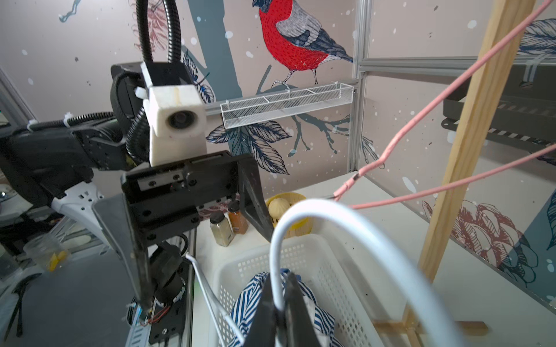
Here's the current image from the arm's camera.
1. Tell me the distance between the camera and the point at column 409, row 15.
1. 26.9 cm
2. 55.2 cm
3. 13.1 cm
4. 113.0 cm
2
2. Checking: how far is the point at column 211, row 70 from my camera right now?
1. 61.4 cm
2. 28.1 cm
1
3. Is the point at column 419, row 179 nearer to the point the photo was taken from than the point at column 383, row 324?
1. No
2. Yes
1
